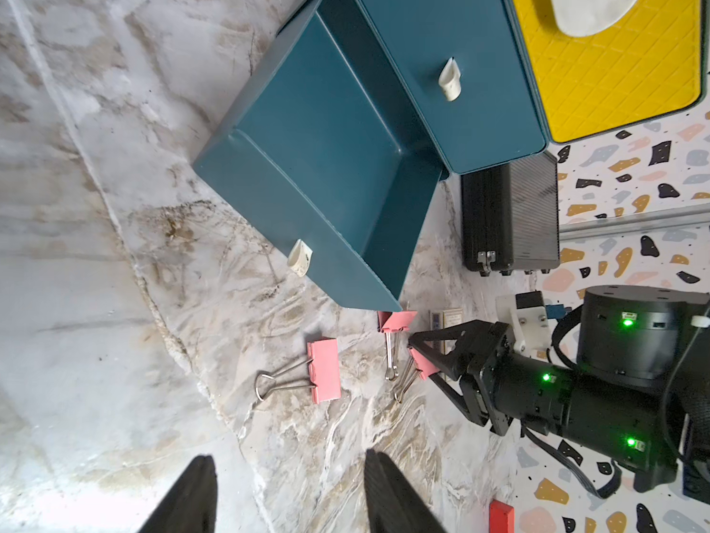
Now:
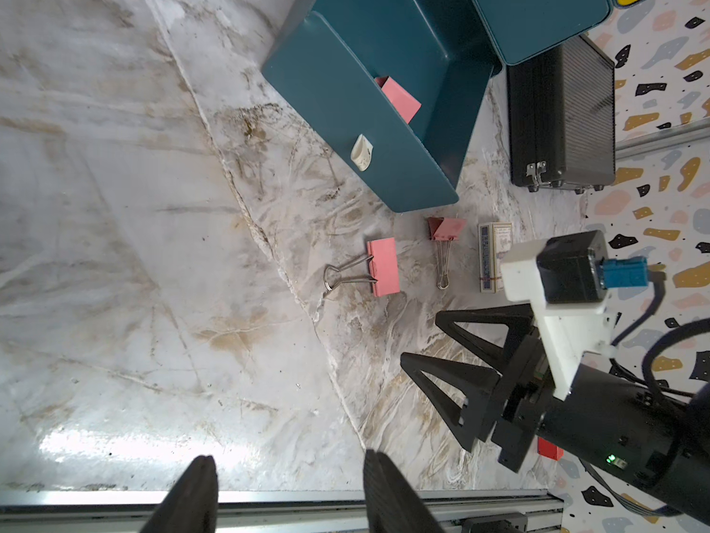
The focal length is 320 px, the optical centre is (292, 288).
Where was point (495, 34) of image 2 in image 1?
[441, 145]
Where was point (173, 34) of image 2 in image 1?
[83, 129]
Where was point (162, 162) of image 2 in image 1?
[52, 273]
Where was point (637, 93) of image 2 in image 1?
[577, 186]
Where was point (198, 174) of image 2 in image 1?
[100, 283]
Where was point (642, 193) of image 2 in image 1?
[584, 274]
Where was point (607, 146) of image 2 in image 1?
[552, 229]
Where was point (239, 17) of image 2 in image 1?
[170, 111]
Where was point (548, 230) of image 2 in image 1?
[500, 309]
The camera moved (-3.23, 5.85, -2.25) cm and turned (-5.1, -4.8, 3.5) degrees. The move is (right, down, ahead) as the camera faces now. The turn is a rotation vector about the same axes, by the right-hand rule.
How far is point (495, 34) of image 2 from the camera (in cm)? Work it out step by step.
In image 1: (441, 145)
Lens distortion: small, but non-square pixels can throw off triangulation
Depth by eye ≈ 28.4 cm
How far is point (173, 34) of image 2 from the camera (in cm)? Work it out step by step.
In image 1: (83, 129)
Lens distortion: small, but non-square pixels can throw off triangulation
Depth by eye ≈ 20.5 cm
